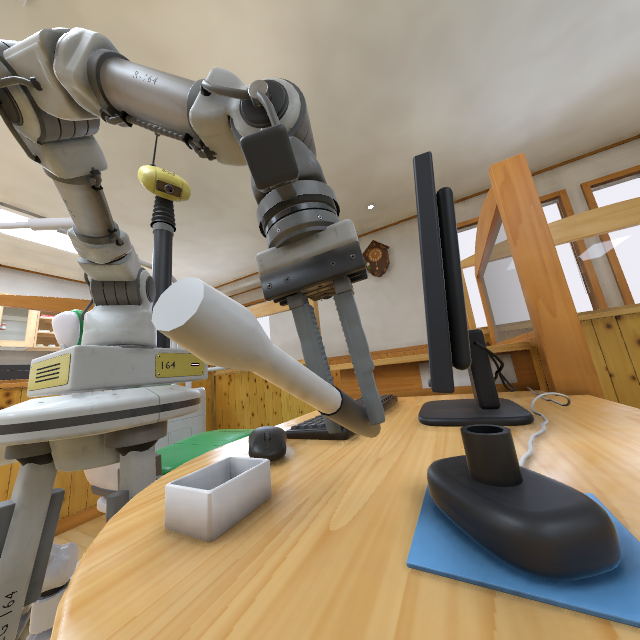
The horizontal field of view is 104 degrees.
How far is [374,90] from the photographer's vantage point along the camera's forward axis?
1.602 meters

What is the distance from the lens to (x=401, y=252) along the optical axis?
9.957 ft

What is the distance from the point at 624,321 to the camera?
134.5 centimetres

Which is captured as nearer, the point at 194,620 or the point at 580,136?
the point at 194,620

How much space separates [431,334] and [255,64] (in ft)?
6.144

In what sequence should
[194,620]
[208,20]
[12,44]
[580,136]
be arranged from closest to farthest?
[194,620] < [12,44] < [208,20] < [580,136]

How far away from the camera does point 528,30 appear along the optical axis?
1.385m

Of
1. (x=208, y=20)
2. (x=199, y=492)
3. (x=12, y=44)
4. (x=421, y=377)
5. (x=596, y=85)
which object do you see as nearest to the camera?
(x=199, y=492)

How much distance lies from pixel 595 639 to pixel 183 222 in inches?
128.06

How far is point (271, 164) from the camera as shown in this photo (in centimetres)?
12.3

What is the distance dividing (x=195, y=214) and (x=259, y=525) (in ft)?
9.720

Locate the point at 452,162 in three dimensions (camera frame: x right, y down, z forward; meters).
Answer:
(1.204, -1.431, 2.259)

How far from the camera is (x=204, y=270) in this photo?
3858 mm

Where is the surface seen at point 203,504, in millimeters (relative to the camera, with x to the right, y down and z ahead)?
(-91, 144, 194)

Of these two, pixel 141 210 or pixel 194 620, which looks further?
pixel 141 210

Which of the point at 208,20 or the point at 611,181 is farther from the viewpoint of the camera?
the point at 611,181

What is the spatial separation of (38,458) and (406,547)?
64.4 cm

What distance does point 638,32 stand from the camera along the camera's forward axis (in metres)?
1.447

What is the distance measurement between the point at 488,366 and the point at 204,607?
0.526 meters

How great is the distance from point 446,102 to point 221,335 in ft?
7.970

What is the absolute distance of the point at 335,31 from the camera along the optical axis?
51.34 inches

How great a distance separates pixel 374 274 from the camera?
3097 millimetres

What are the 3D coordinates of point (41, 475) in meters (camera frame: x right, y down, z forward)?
(-0.511, 0.286, 0.456)
